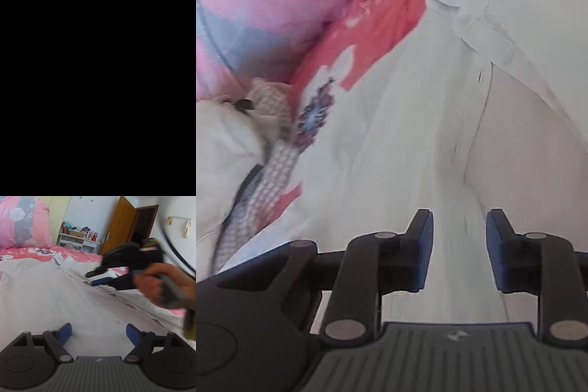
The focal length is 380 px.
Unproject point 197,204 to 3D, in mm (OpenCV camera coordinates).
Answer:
(-322, 26, 576)

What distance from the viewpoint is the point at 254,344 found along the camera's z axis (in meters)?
0.057

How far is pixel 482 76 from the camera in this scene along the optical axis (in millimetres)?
257

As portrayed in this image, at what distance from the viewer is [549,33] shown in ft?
0.698

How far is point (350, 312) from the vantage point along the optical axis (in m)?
0.067

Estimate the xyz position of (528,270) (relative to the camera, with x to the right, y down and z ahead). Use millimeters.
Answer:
(33, 19, 91)

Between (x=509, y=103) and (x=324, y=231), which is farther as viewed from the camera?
(x=324, y=231)

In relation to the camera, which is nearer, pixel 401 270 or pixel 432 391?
pixel 432 391

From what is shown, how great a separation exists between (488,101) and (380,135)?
0.126 m

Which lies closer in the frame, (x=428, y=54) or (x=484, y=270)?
(x=484, y=270)

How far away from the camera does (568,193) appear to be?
16.7cm

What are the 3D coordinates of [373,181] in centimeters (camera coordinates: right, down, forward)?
(-1.6, -1.2, 32.6)

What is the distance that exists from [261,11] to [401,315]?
686mm

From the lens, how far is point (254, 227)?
591 mm

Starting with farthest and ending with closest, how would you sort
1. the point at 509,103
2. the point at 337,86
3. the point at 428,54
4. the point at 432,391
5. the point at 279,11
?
1. the point at 279,11
2. the point at 337,86
3. the point at 428,54
4. the point at 509,103
5. the point at 432,391

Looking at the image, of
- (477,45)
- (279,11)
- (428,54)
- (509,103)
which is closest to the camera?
(509,103)

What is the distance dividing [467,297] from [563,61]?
14.6 centimetres

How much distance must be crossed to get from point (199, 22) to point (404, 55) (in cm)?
58.4

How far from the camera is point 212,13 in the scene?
26.53 inches

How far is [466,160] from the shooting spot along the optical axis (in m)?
0.239

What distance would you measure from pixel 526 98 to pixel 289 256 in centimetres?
17.9

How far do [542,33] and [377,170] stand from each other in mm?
174

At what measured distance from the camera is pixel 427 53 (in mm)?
328
